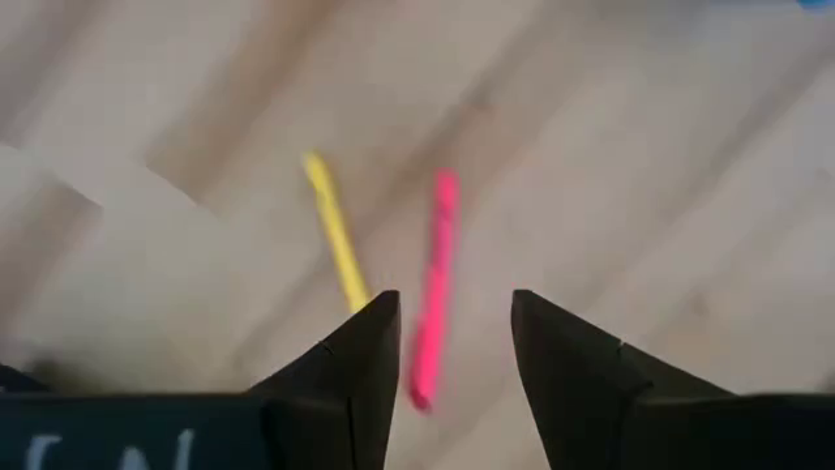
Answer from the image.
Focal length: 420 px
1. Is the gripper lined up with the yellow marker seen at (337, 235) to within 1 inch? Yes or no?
No
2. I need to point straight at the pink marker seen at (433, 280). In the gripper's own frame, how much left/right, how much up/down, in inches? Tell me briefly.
Shift 0.1 inches to the left and 1.6 inches down.
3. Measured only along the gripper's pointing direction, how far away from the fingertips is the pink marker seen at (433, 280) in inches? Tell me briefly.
That'd be 4.2 inches.
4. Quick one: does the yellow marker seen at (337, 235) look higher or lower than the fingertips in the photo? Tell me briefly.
The yellow marker seen at (337, 235) is higher in the photo.
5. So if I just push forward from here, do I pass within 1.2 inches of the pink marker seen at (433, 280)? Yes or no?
No
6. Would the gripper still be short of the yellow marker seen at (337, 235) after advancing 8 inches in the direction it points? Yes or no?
No
